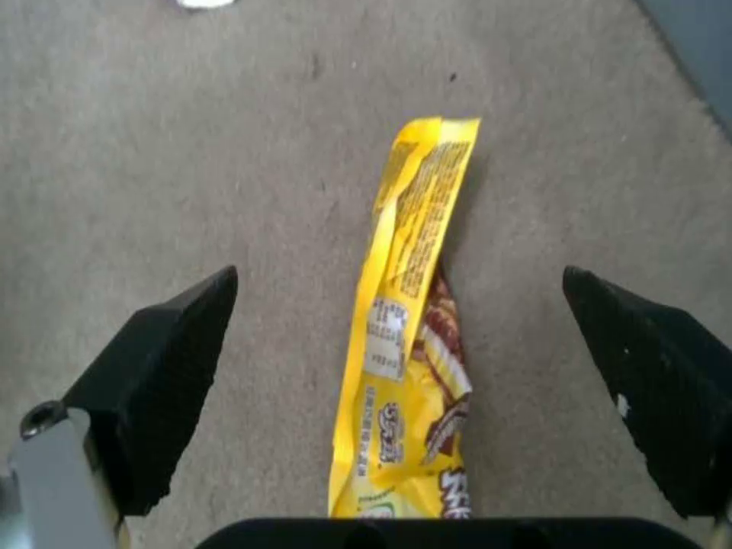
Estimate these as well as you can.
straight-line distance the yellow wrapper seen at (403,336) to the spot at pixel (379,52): 0.186 meters.
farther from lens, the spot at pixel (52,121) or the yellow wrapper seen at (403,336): The spot at pixel (52,121).
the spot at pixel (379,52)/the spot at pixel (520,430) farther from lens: The spot at pixel (379,52).
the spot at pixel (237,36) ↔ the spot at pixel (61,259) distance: 0.190 meters.
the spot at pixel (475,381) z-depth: 0.203 meters.
